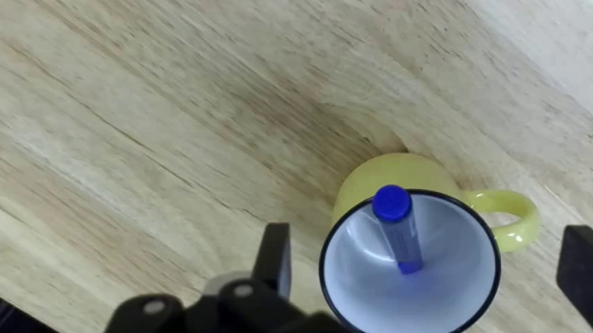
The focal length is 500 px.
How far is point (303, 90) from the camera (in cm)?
32.2
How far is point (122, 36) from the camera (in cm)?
31.5
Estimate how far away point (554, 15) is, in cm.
30.0
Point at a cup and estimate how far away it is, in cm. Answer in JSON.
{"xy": [415, 308], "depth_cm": 29.6}
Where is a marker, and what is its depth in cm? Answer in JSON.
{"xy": [390, 204], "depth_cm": 22.9}
